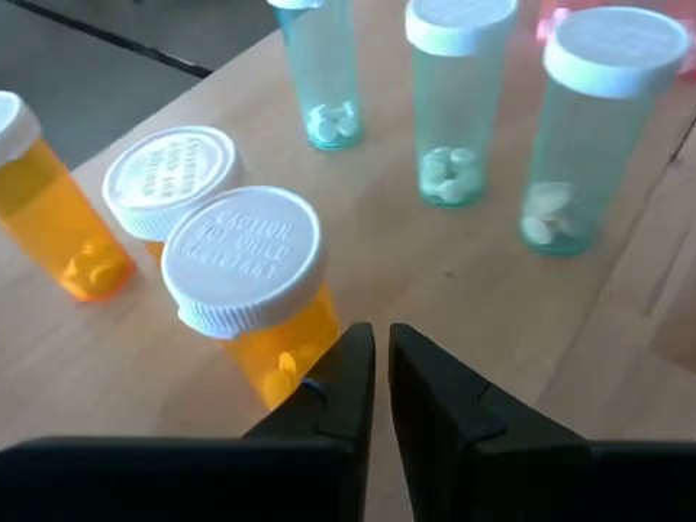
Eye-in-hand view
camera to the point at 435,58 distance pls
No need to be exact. I'd estimate 12 cm.
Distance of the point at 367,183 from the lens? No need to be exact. 17 cm.
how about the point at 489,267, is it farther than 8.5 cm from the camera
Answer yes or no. Yes.
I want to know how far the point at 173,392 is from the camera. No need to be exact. Looks like 13 cm.
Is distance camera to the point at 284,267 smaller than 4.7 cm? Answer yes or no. No.
